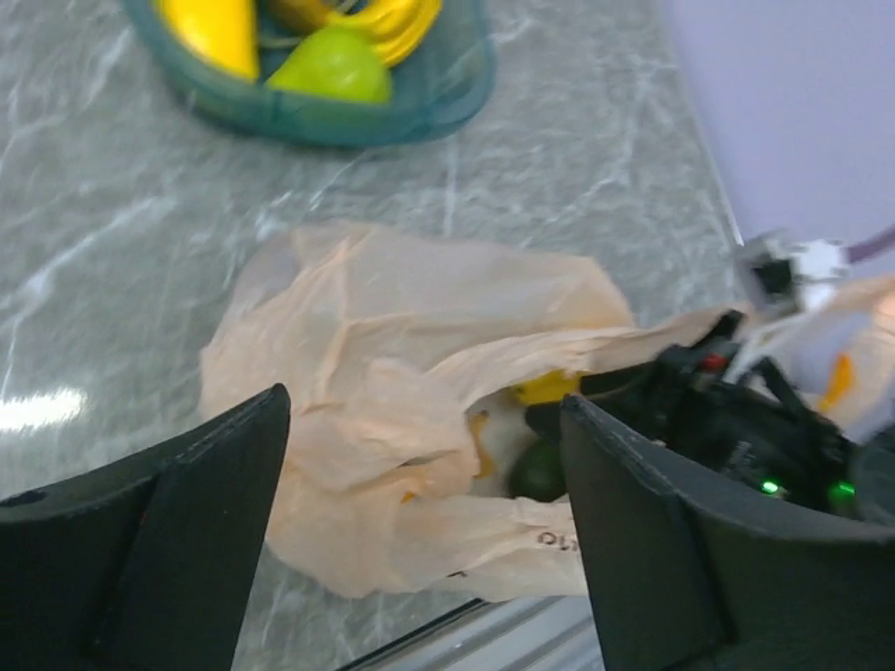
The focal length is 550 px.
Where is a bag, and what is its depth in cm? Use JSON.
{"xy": [396, 334], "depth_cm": 28.6}
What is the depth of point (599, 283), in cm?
37.7
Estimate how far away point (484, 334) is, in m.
0.310
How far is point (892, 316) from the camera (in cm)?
28.2
